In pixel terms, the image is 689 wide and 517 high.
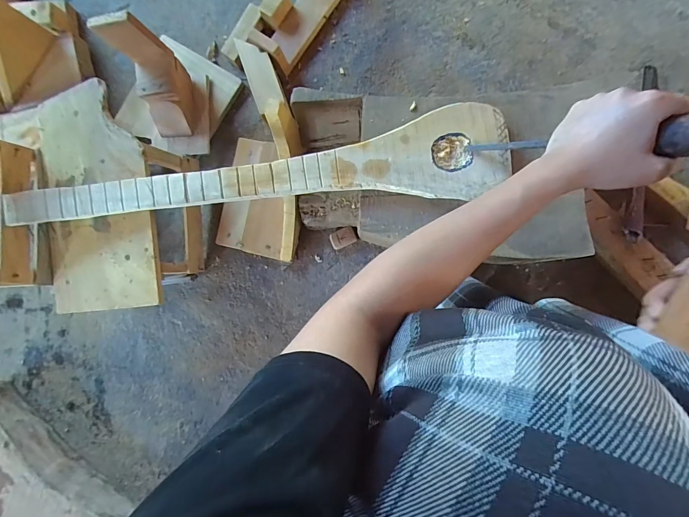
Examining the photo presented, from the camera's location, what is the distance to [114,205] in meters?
0.479

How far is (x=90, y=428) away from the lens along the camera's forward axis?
0.696m

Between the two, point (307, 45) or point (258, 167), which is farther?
point (307, 45)

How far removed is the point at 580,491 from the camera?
0.428ft

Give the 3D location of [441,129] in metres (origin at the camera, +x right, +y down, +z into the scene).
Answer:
(0.117, -0.158, 0.438)

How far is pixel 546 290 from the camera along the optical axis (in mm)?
597

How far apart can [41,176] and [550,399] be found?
0.703 metres

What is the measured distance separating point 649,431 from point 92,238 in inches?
24.69

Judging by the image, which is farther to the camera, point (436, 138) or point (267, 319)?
point (267, 319)

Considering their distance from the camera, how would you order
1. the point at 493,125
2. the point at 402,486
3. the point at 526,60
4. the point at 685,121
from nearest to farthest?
the point at 402,486 < the point at 685,121 < the point at 493,125 < the point at 526,60

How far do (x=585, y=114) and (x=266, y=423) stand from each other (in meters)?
0.372

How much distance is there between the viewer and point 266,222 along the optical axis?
63.8cm

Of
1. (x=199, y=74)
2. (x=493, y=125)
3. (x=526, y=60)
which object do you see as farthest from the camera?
(x=199, y=74)

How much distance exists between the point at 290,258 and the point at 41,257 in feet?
1.232

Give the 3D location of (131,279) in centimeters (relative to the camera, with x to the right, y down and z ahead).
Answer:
(-30.5, 3.0, 50.3)

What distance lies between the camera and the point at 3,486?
64.0 centimetres

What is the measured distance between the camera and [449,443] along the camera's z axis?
0.553 feet

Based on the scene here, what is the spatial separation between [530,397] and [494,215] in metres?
0.182

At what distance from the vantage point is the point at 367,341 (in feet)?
0.841

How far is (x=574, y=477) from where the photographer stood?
133 mm

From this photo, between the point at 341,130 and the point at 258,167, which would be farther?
the point at 341,130

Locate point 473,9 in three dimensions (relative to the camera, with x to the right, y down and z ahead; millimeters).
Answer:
(228, -442, 637)

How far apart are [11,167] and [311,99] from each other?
0.449 meters
